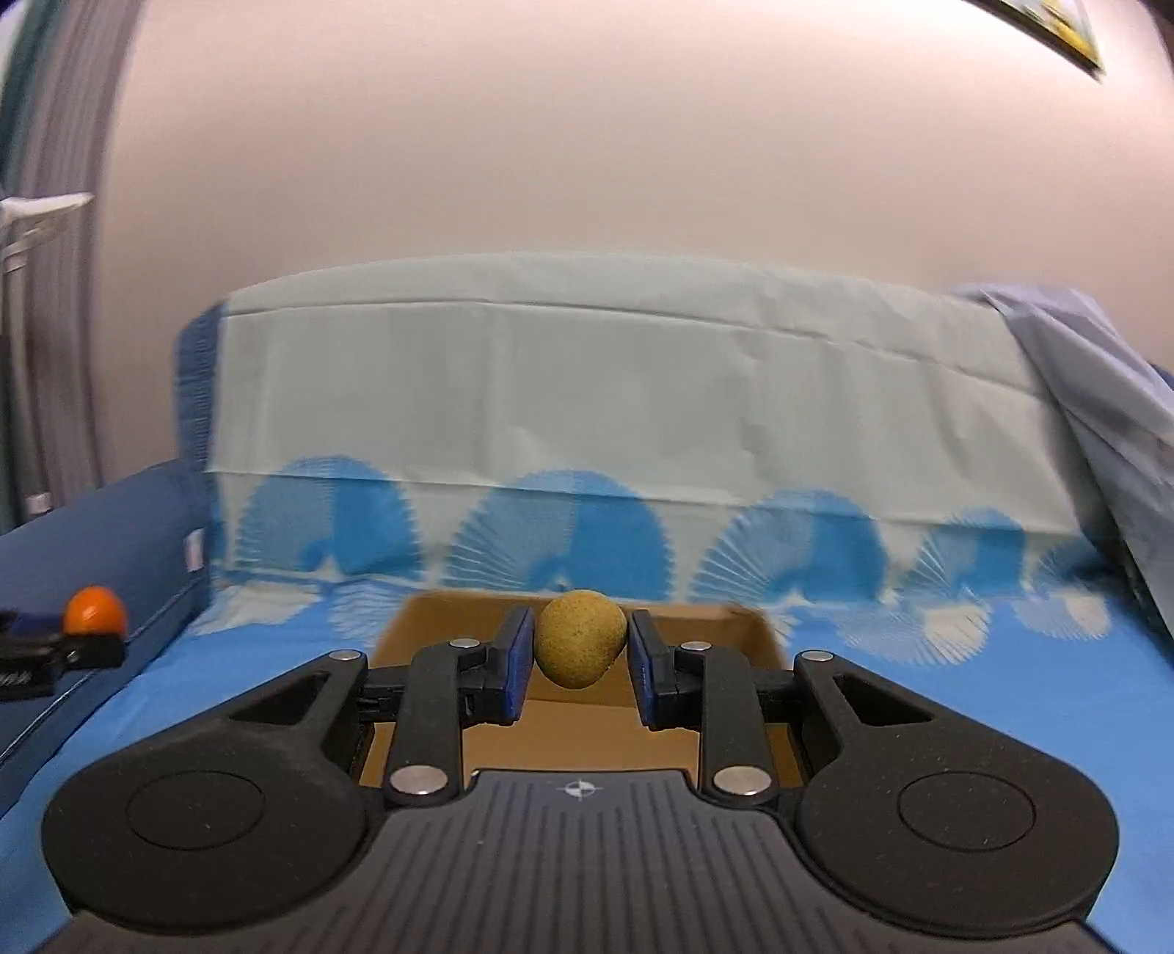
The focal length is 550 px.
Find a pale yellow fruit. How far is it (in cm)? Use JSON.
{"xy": [580, 637], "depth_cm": 13.2}
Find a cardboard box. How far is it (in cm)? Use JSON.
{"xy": [569, 730], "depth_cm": 42.7}
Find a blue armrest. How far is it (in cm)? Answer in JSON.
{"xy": [119, 538], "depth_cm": 47.0}
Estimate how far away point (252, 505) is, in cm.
63.2
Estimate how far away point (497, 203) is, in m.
0.73
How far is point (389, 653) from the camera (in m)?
0.36
